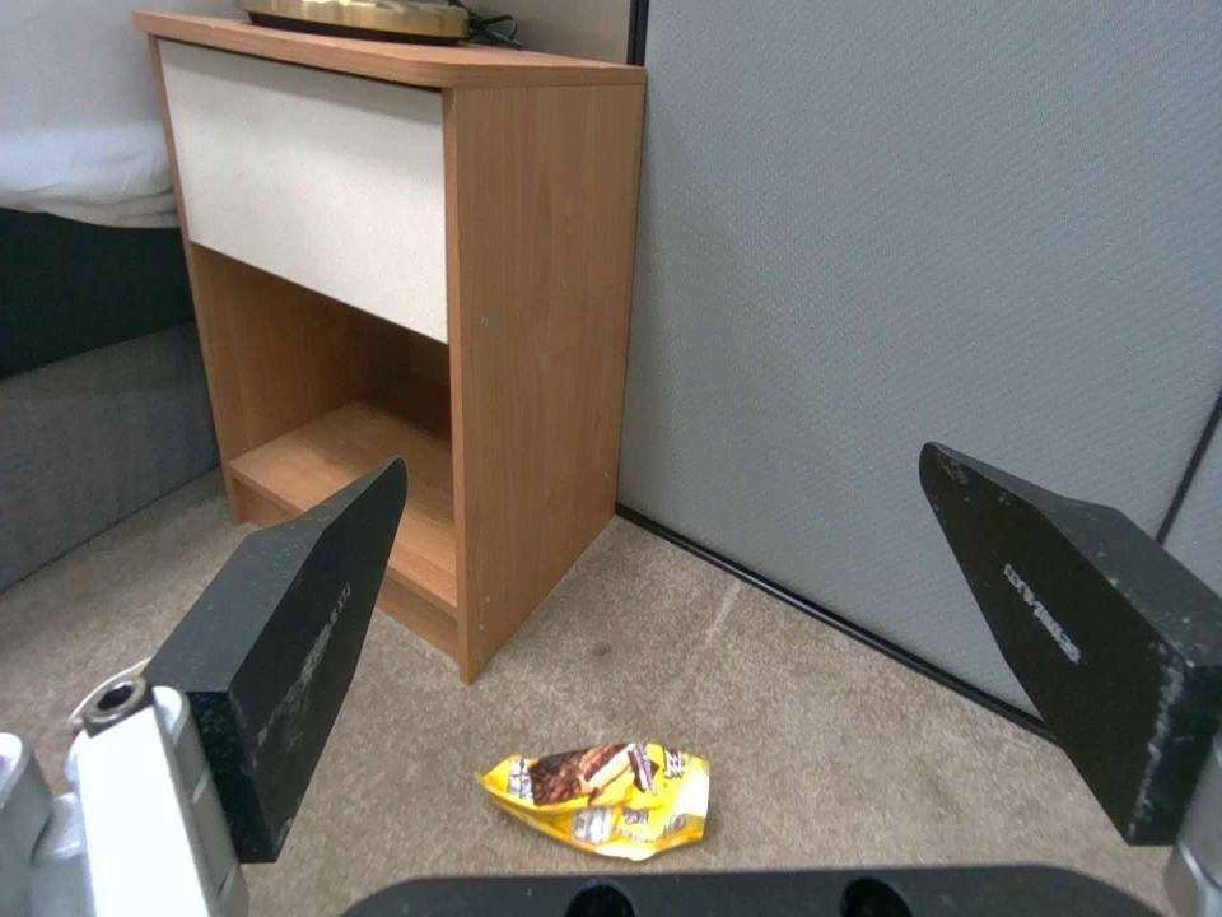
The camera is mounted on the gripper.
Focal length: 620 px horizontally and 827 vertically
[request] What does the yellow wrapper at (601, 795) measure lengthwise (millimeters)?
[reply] Maybe 177 mm.
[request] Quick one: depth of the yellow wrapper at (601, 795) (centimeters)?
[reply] Its depth is about 50.7 cm.
